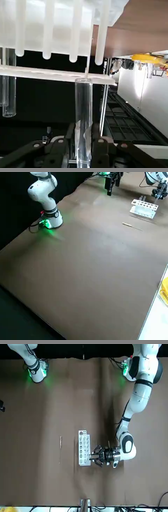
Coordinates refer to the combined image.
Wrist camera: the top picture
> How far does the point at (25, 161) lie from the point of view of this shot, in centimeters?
9.3 centimeters
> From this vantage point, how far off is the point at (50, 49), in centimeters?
14.7 centimeters
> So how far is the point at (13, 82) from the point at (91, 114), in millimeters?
114 millimeters
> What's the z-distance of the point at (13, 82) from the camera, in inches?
7.3 inches
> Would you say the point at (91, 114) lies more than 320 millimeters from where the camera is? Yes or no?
no
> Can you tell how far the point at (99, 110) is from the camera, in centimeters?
144.6 centimeters
